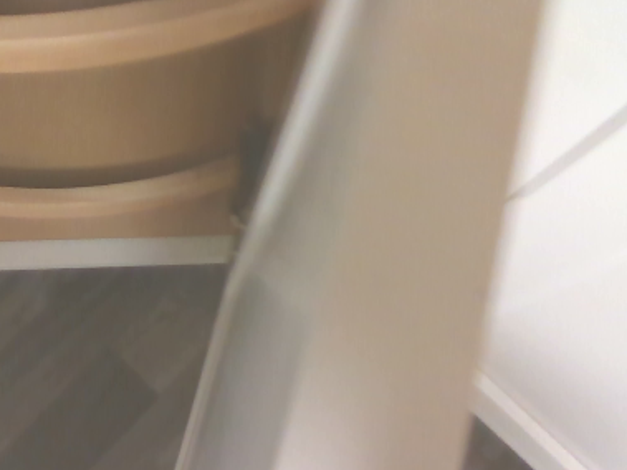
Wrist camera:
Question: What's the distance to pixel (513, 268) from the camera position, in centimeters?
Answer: Somewhere near 60.7 centimeters.

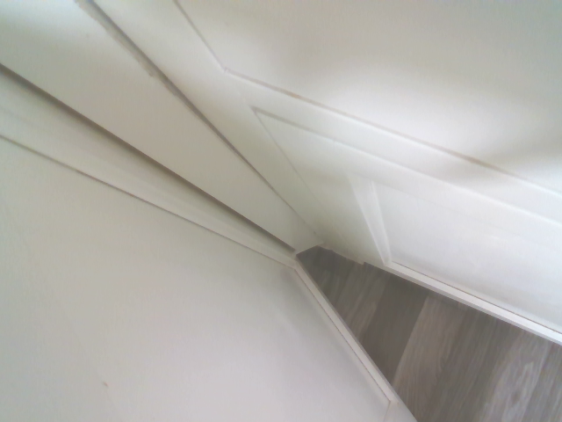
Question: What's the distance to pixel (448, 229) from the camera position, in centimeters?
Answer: Somewhere near 36.2 centimeters.

